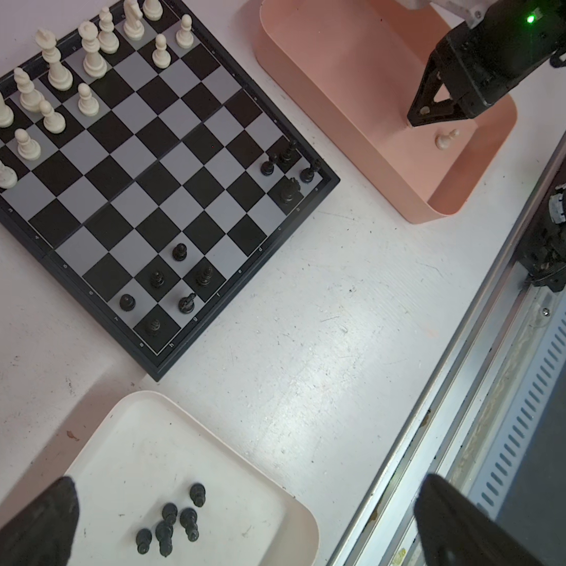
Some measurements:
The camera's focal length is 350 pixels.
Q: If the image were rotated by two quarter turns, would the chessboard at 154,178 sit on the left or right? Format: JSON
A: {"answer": "right"}
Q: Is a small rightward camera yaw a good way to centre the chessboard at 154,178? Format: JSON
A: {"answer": "no"}
